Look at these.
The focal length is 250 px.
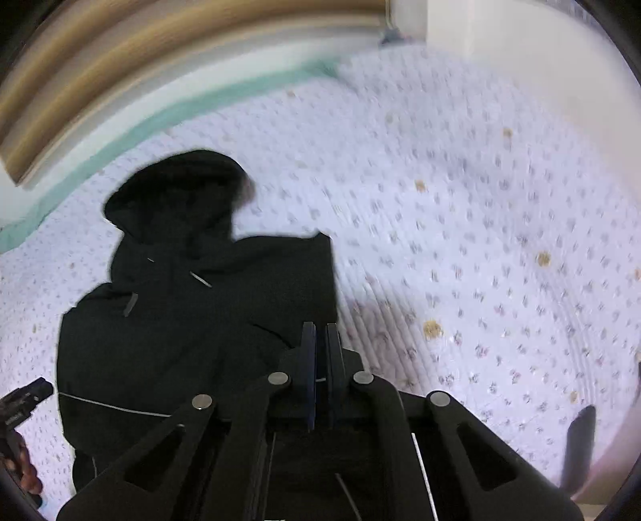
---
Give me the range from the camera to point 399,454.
4.5 centimeters
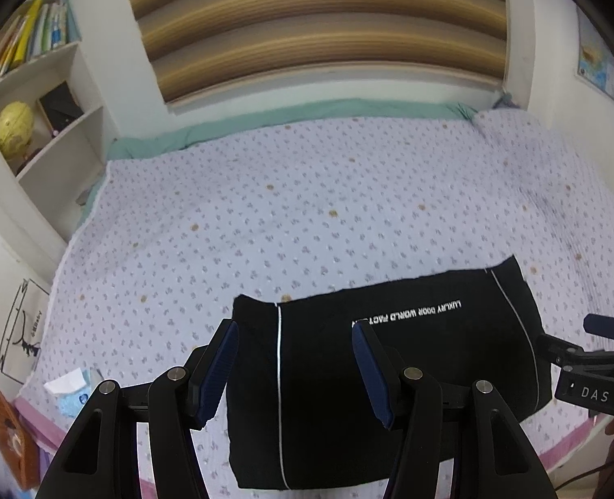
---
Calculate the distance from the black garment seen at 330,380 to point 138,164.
103.8 centimeters
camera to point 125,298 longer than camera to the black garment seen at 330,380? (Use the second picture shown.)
yes
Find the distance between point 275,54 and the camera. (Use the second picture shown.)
63.2 centimeters
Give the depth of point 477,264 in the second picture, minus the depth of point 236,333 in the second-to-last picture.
19.3 centimeters
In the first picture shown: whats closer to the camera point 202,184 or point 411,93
point 202,184
